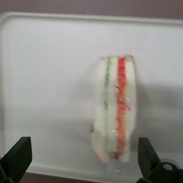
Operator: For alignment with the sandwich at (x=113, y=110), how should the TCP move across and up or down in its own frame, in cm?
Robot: right 2.9 centimeters and up 1.0 centimeters
